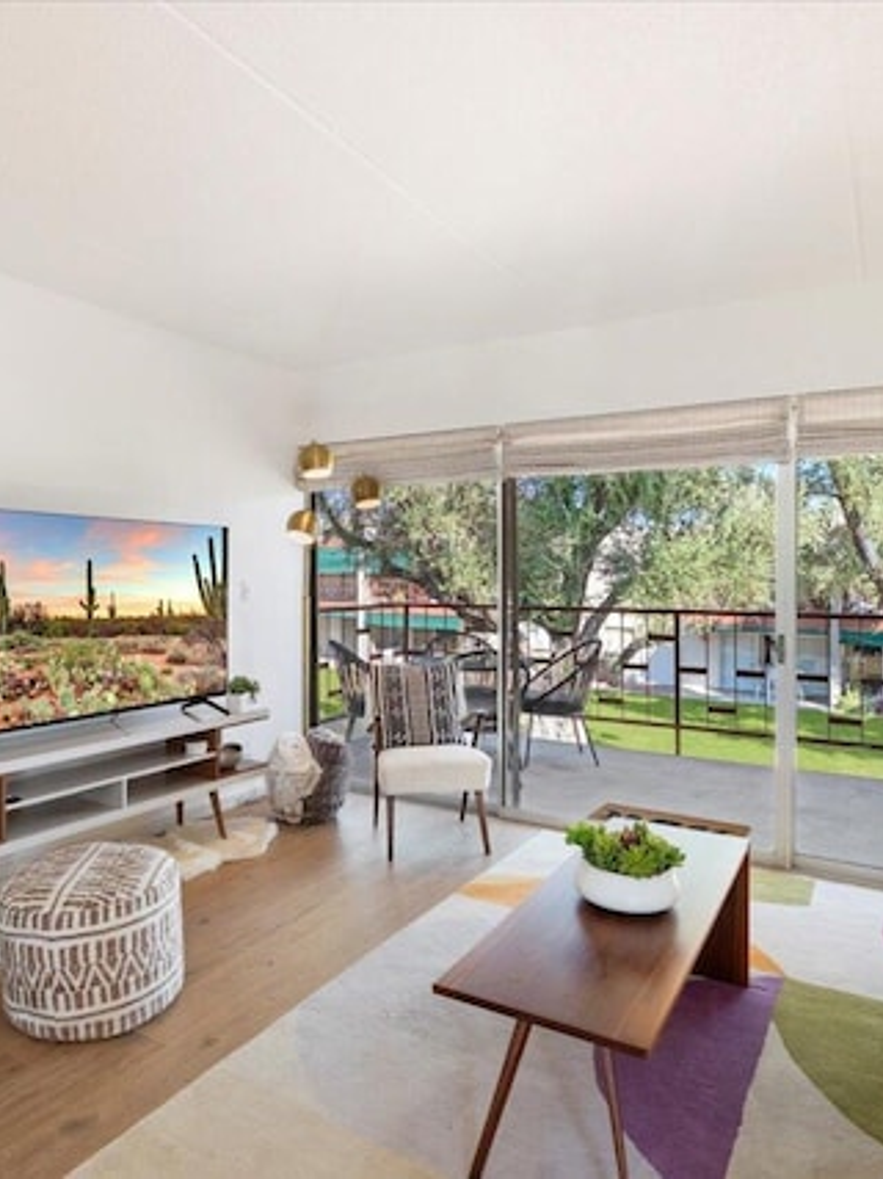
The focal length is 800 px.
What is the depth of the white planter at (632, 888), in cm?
205.7
